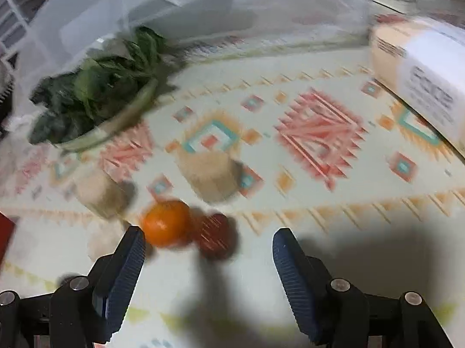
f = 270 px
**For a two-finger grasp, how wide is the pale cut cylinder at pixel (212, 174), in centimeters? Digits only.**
3.8

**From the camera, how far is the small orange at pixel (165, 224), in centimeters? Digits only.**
15.4

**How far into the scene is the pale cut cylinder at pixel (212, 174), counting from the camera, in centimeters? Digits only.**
16.8

